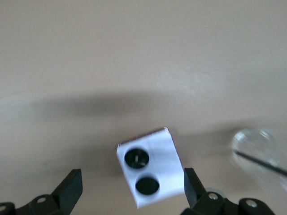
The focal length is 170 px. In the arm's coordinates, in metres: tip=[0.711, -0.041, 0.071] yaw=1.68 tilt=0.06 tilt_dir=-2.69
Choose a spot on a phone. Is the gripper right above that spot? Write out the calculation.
Phone: pixel (151, 172)
Where the gripper would land: (136, 151)
Error right in the picture ≈ 0.018 m
Error up in the picture ≈ -0.028 m
Picture right, in the arm's axes = (cos(yaw), sin(yaw)) = (cos(1.68), sin(1.68)) = (-0.109, 0.994)
Picture up, in the arm's axes = (-sin(yaw), cos(yaw)) = (-0.994, -0.109)
Move = error right × picture right + error up × picture up = 0.018 × (-0.109, 0.994) + (-0.028) × (-0.994, -0.109) = (0.026, 0.021) m
Target = tip + move = (0.711, -0.041) + (0.026, 0.021) = (0.737, -0.020) m
Length of the move = √(0.026² + 0.021²) = 0.033 m
Lined up (within 0.02 m)? 0.033 ≥ 0.02, so no
